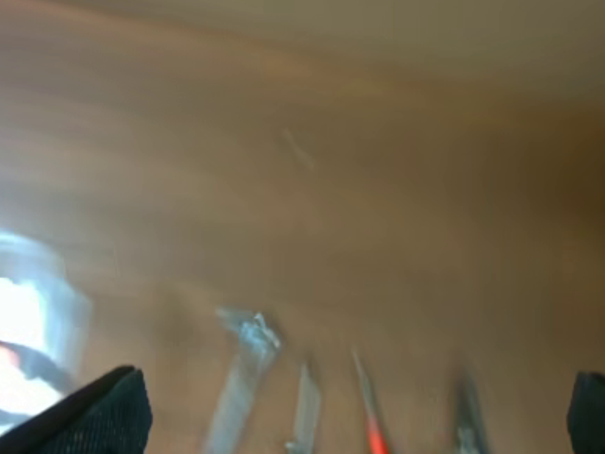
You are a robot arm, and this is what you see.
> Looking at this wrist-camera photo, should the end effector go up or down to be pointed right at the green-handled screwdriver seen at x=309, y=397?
Down
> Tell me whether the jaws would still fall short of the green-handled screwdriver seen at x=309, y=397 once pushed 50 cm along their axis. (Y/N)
N
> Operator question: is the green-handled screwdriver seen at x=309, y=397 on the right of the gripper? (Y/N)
N
